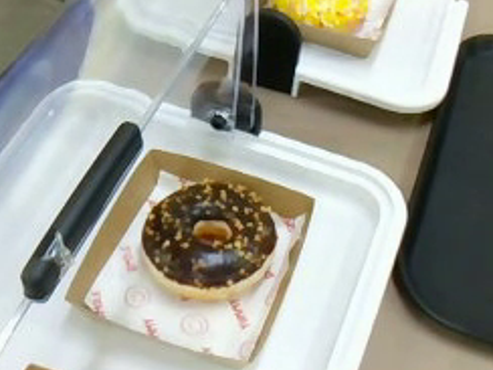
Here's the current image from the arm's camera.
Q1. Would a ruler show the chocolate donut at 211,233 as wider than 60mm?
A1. Yes.

